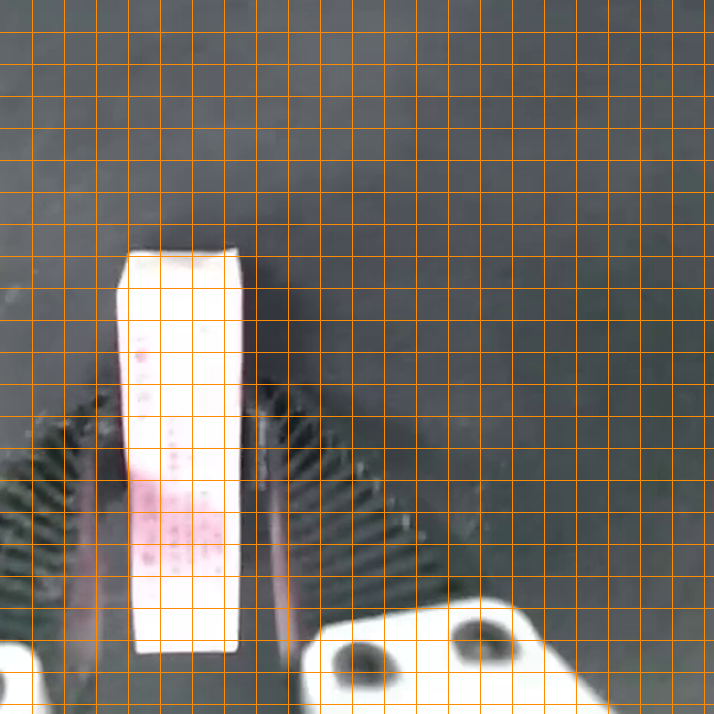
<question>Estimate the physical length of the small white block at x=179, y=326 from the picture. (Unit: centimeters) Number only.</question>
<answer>6.6</answer>
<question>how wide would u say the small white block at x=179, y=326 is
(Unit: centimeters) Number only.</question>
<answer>1.7</answer>
